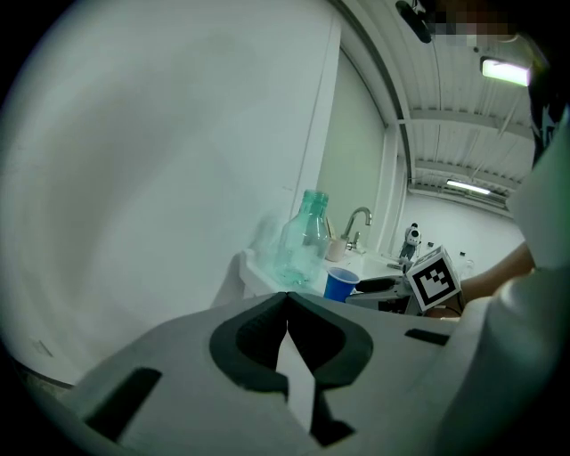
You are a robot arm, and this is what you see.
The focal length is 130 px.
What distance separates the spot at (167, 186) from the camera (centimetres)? The depth of the spot at (167, 186) is 21.4 centimetres.
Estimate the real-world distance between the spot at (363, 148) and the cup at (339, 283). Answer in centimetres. The spot at (363, 148) and the cup at (339, 283) sit about 127.1 centimetres from each other.
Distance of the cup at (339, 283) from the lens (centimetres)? The estimated depth of the cup at (339, 283) from the camera is 24.4 centimetres.
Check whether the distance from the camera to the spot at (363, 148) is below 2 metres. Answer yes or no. yes
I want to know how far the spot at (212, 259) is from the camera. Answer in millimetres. The spot at (212, 259) sits 307 millimetres from the camera.
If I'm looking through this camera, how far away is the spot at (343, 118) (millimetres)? Looking through the camera, the spot at (343, 118) is about 710 millimetres away.
